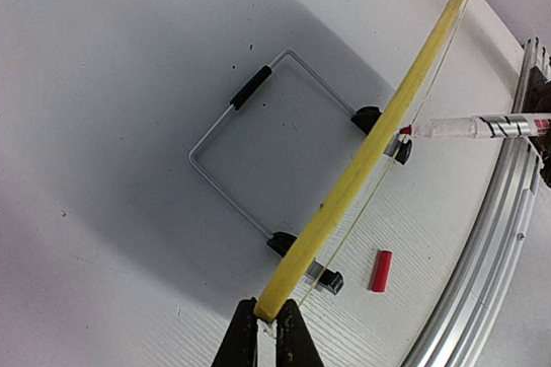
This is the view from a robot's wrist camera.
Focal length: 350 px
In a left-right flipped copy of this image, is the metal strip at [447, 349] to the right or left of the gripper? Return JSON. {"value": "left"}
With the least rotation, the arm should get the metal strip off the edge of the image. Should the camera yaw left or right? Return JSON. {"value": "left"}
